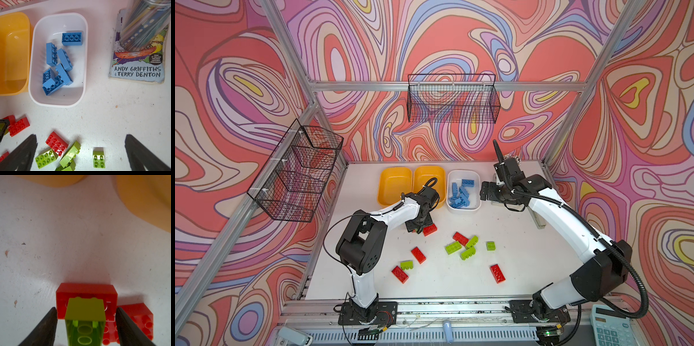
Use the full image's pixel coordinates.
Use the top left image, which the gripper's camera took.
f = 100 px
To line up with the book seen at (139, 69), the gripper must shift right.
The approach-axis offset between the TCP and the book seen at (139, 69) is 18.6 cm.
